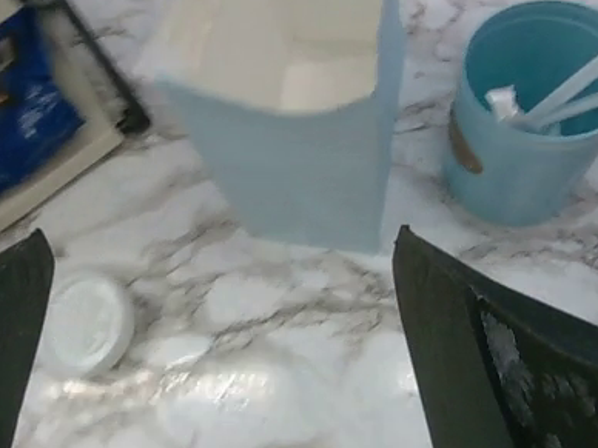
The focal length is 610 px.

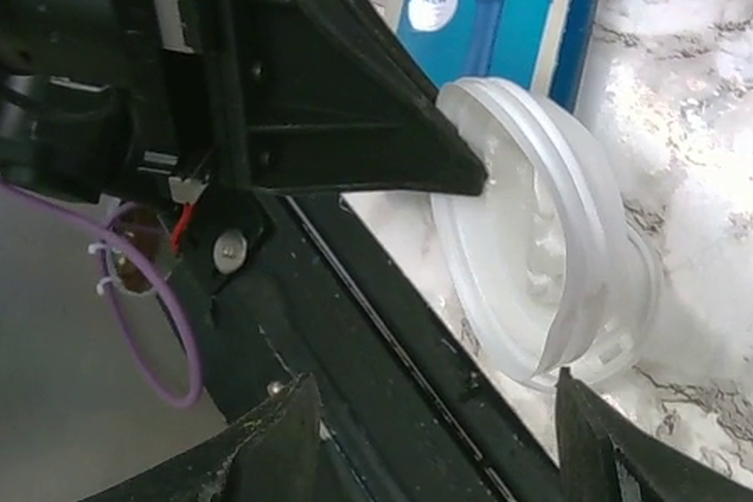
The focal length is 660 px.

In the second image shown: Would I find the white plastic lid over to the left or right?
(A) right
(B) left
(A)
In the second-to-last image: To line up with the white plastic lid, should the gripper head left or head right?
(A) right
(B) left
(B)
